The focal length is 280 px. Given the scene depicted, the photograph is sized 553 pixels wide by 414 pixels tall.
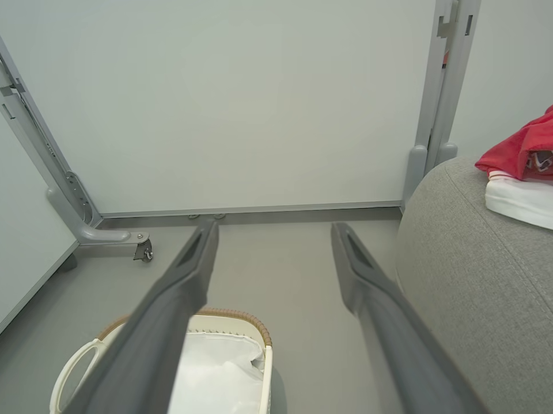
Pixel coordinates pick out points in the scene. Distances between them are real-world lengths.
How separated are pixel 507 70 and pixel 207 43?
2.071 feet

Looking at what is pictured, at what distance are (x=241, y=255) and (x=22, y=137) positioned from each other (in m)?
0.610

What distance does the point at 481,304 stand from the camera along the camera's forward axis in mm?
283

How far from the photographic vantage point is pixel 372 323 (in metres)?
0.072

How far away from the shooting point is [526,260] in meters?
0.268

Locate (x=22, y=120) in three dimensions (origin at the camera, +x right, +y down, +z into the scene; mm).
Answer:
(-633, -217, 656)

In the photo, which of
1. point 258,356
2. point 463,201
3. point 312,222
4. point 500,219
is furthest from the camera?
point 312,222

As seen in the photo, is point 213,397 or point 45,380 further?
point 45,380

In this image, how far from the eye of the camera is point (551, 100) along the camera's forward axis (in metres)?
0.609

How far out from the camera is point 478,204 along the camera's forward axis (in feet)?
1.128

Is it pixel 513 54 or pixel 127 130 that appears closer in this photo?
pixel 513 54

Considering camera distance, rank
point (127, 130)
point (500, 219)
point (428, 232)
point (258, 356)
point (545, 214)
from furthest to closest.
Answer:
point (127, 130), point (258, 356), point (428, 232), point (500, 219), point (545, 214)

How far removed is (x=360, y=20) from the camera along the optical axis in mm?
558

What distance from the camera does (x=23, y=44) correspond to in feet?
1.988

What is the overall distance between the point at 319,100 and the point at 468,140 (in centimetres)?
36.4

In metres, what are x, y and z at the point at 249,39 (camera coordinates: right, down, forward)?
(-0.057, -0.352, 0.587)

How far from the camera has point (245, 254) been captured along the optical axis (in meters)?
0.785

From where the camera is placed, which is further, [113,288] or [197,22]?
[113,288]

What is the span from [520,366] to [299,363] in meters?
0.378

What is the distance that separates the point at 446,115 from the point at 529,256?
1.579ft

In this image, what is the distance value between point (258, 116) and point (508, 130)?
0.578m

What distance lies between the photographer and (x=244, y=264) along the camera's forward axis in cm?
75.5

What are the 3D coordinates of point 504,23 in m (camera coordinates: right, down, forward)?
(0.442, -0.356, 0.541)
